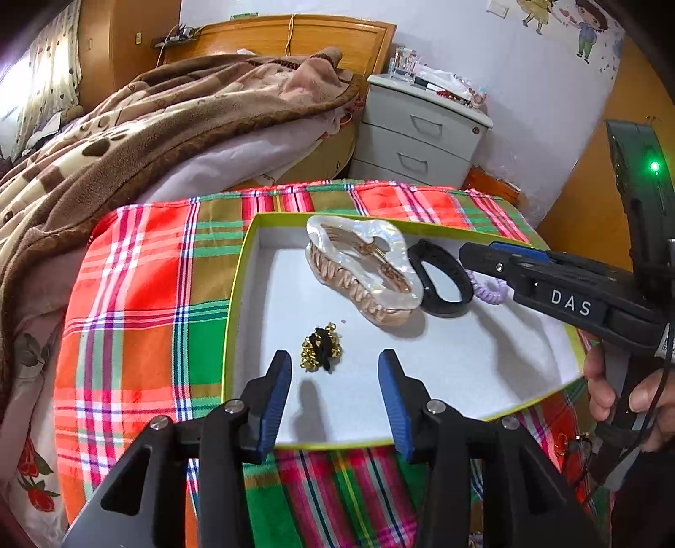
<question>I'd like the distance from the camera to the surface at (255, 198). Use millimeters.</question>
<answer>I'd estimate 232 mm.</answer>
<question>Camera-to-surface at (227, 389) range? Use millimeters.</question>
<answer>106 mm or so.</answer>
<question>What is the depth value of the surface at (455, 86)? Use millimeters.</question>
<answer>Approximately 632 mm.</answer>
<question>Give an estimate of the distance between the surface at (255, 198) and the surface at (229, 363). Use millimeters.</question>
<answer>About 172 mm apart.</answer>
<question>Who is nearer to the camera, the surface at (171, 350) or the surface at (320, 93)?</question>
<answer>The surface at (171, 350) is the nearer one.</answer>
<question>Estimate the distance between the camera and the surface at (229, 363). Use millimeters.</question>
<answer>115 mm or so.</answer>
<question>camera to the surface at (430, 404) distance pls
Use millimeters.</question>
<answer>Looks like 77 mm.</answer>
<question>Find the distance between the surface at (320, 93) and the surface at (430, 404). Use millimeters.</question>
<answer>Somewhere around 720 mm.</answer>
